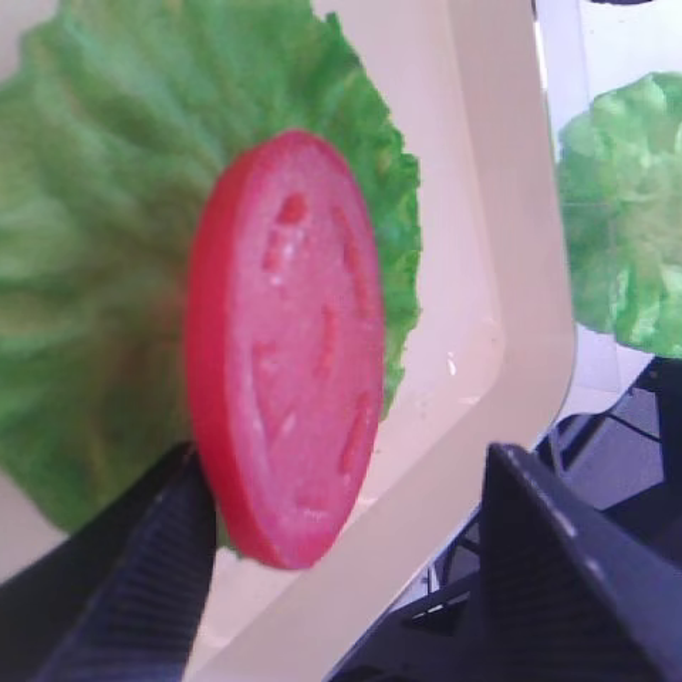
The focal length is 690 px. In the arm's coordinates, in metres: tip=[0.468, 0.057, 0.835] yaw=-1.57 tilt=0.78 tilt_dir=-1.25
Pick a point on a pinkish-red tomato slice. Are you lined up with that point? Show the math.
Pinkish-red tomato slice: at (284, 313)
Spot straight below the gripper: (326, 461)
Offset right in the image: about -0.010 m
Offset up in the image: about 0.028 m
Image right, in the arm's axes = (cos(yaw), sin(yaw)) = (cos(-1.57), sin(-1.57)) = (0.001, -1.000)
Image up, in the arm's axes = (-sin(yaw), cos(yaw)) = (1.000, 0.001)
Move = offset right * image right + offset up * image up = -0.010 * (0.001, -1.000) + 0.028 * (1.000, 0.001) = (0.028, 0.010) m
New position = tip + move = (0.468, 0.057) + (0.028, 0.010) = (0.496, 0.067) m
Distance to move = sqrt(0.028^2 + 0.010^2) = 0.030 m
Lined up (within 0.02 m)? 0.030 >= 0.02, so no
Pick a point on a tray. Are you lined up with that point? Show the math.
Tray: at (452, 64)
Spot straight below the gripper: (326, 461)
Offset right in the image: about 0.104 m
Offset up in the image: about 0.089 m
Image right, in the arm's axes = (cos(yaw), sin(yaw)) = (cos(-1.57), sin(-1.57)) = (0.001, -1.000)
Image up, in the arm's axes = (-sin(yaw), cos(yaw)) = (1.000, 0.001)
Move = offset right * image right + offset up * image up = 0.104 * (0.001, -1.000) + 0.089 * (1.000, 0.001) = (0.089, -0.104) m
New position = tip + move = (0.468, 0.057) + (0.089, -0.104) = (0.557, -0.047) m
Distance to move = sqrt(0.089^2 + (-0.104)^2) = 0.137 m
Lined up (within 0.02 m)? 0.137 >= 0.02, so no
